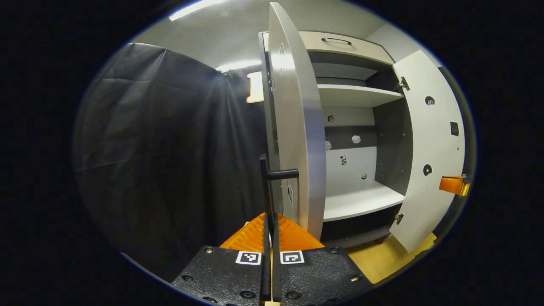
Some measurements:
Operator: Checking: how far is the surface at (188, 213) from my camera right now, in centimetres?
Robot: 53.3 centimetres
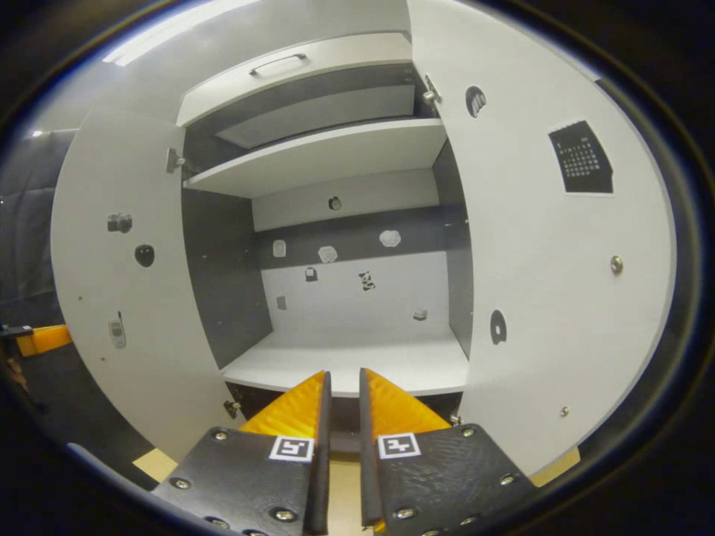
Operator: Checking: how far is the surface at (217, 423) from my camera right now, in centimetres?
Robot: 34.9 centimetres
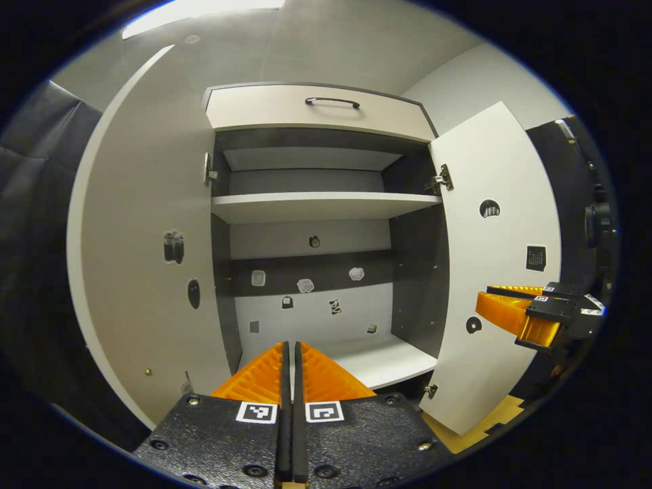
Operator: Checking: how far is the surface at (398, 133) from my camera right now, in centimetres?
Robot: 40.3 centimetres
